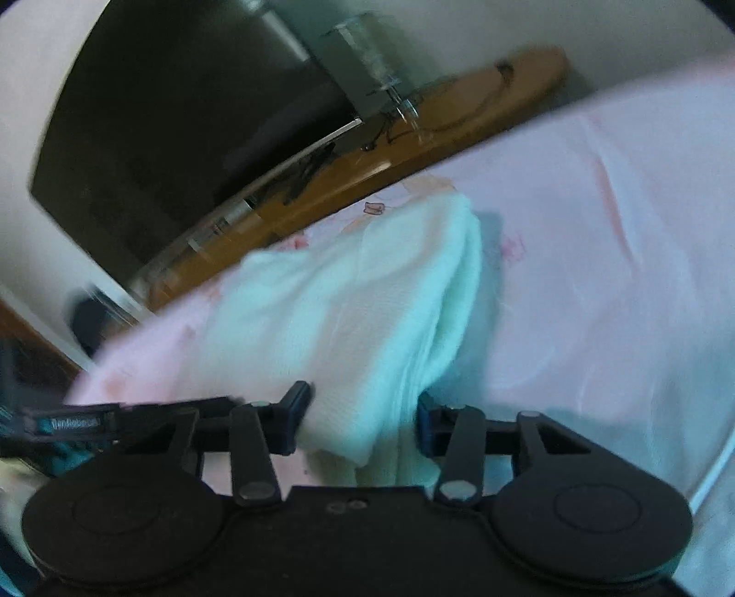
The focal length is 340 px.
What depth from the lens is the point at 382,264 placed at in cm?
16.5

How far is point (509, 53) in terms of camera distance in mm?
619

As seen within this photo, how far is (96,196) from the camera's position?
2.796ft

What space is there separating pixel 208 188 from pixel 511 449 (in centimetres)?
93.5

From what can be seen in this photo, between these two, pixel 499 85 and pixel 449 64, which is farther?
pixel 449 64

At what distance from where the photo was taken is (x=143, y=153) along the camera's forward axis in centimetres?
73.5

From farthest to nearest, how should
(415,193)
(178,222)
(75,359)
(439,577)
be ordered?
(75,359) > (178,222) > (415,193) > (439,577)

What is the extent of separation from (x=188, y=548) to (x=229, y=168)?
0.88 m

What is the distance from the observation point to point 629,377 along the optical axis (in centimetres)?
9.7

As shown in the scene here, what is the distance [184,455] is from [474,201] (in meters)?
0.21

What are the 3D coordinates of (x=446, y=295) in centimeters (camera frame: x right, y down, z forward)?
(3.8, -0.7, 14.4)

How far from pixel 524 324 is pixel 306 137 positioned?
0.70 m

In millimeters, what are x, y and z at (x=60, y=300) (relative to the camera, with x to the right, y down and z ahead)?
(-2210, -97, 1855)

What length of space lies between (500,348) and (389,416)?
0.06 meters

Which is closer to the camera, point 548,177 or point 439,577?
point 439,577

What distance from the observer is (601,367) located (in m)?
0.11

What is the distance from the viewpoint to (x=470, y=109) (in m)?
0.53

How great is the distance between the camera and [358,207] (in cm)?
30.5

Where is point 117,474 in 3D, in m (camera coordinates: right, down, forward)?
(-0.049, 0.033, 0.052)

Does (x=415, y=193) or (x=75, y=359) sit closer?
(x=415, y=193)

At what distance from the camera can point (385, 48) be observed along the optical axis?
611 mm

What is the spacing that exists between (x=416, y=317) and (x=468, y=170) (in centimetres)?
16.8

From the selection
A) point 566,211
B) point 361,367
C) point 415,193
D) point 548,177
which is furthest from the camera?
point 415,193
